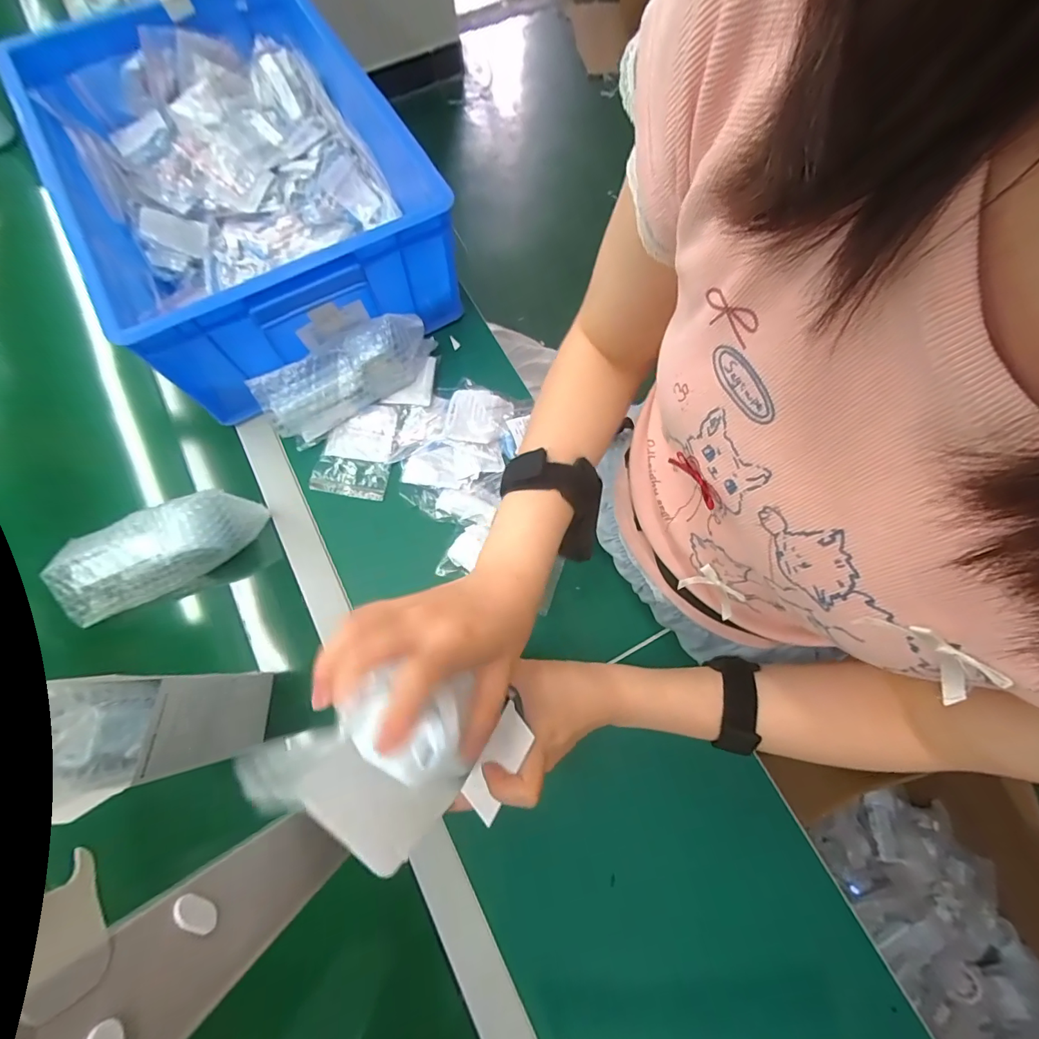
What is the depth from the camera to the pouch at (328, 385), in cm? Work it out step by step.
Edge pixels: (264, 414), (425, 329)
Physical size across the view ≈ 20.7 cm
Size in pixels = √((425 − 264)² + (414 − 329)²) = 182 px
Focal length ≈ 460 px
Depth = focal length × physical size ÷ size in pixels = 460 × 20.7 ÷ 182 = 52.3 cm
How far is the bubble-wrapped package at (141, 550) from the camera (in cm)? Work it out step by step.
Edge pixels: (51, 595), (267, 509)
Physical size across the view ≈ 23.6 cm
Size in pixels = √((267 − 51)² + (595 − 509)²) = 232 px
Depth = focal length × physical size ÷ size in pixels = 460 × 23.6 ÷ 232 = 46.8 cm
